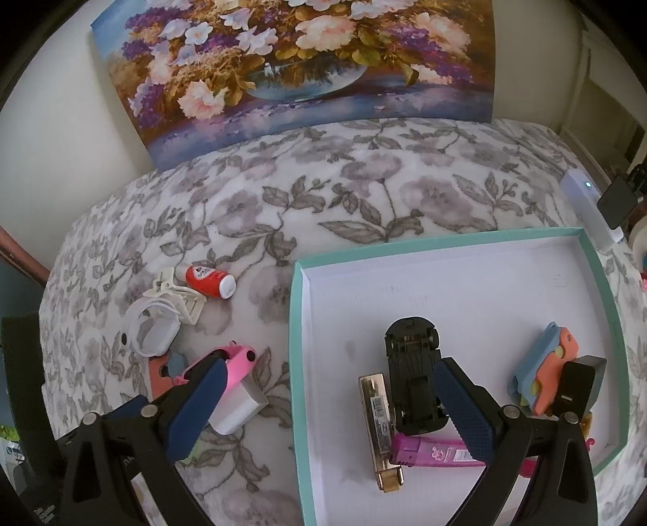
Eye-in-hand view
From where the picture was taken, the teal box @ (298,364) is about 157mm away.
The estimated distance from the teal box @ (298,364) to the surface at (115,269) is 338mm.
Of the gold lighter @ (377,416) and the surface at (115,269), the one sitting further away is the surface at (115,269).
